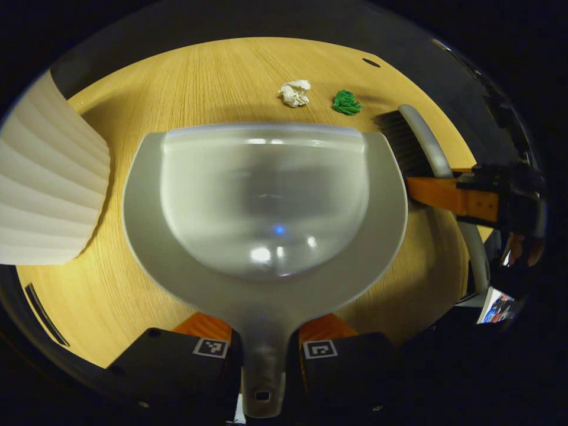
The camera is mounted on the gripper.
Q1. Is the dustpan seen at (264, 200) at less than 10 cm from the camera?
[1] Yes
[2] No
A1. [2] No

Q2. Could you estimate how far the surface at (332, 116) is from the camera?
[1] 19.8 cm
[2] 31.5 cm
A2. [2] 31.5 cm

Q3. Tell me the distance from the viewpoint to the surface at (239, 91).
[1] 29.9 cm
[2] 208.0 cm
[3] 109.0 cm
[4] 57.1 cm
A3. [1] 29.9 cm

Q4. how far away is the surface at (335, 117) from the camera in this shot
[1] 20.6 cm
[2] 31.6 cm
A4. [2] 31.6 cm

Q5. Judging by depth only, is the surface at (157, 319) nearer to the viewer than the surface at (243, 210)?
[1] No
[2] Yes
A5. [1] No

